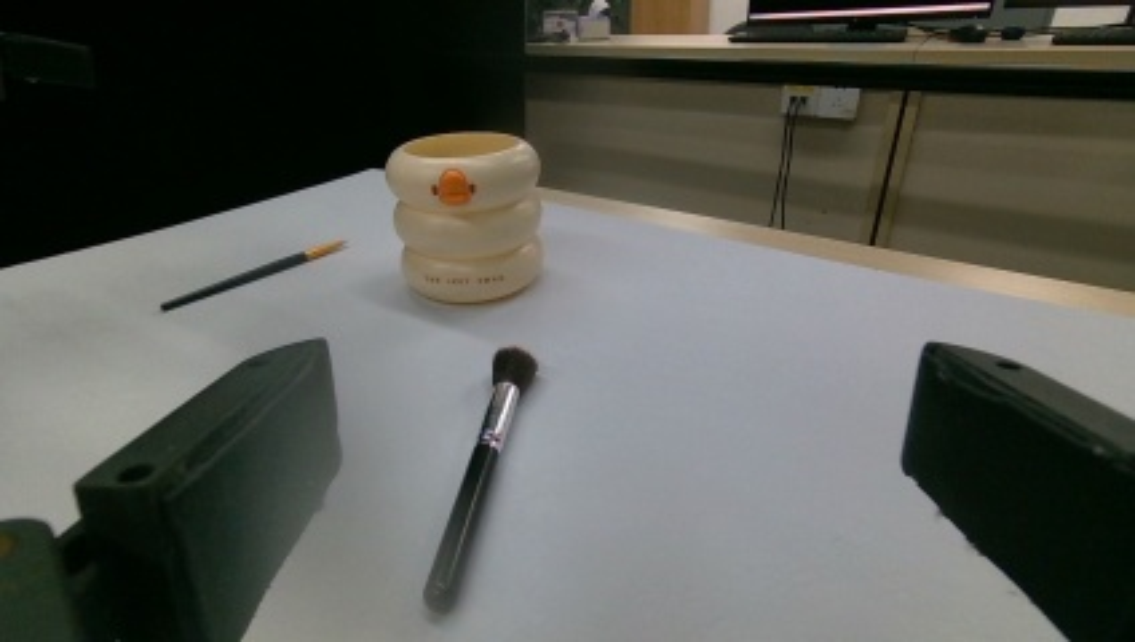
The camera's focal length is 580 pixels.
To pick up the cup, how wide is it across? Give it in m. 0.095
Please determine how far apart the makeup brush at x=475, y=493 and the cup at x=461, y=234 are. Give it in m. 0.184
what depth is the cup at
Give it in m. 0.365
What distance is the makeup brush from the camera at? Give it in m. 0.232
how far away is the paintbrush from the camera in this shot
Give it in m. 0.447
